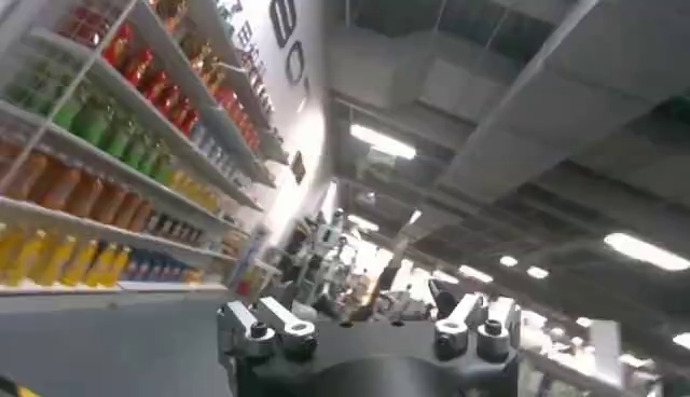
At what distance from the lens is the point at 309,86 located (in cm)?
558.7

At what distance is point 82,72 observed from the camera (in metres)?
1.286

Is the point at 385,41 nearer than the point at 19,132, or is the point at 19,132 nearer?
the point at 19,132

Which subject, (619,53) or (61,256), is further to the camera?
(619,53)

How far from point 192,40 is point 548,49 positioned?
10.144ft

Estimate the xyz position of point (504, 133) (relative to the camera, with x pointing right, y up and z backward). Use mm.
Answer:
(2044, 954, -4697)

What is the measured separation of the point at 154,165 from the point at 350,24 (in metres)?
4.140

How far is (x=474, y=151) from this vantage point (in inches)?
218.69

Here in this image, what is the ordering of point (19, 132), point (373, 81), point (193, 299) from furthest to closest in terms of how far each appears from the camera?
point (373, 81)
point (193, 299)
point (19, 132)

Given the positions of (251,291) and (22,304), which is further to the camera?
(251,291)

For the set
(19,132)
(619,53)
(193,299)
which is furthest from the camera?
(193,299)

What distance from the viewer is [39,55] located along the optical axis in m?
1.379

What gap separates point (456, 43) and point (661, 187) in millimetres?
3362

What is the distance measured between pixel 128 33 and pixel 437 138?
5.489 metres

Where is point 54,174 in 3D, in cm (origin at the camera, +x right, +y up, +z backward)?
(-124.8, 13.3, -149.3)

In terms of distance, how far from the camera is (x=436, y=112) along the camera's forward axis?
6544 mm

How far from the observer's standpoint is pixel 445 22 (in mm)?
4463

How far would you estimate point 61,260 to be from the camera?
1657 millimetres

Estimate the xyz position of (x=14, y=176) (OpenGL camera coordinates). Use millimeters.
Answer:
(-1256, 109, -1325)

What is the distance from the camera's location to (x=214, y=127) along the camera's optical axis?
2.999 meters

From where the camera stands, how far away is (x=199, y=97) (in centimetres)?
233.1

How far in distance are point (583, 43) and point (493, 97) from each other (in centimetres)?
218.6

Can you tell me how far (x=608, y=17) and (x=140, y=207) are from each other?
137.66 inches
